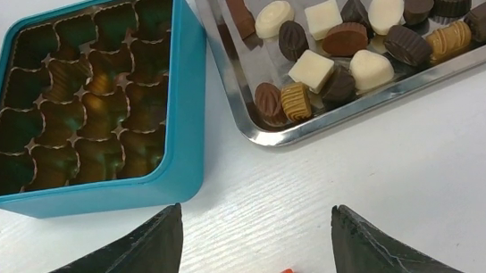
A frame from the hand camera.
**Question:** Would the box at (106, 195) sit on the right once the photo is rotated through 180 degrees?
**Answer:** Yes.

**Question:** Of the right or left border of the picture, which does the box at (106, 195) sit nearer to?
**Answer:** Left.

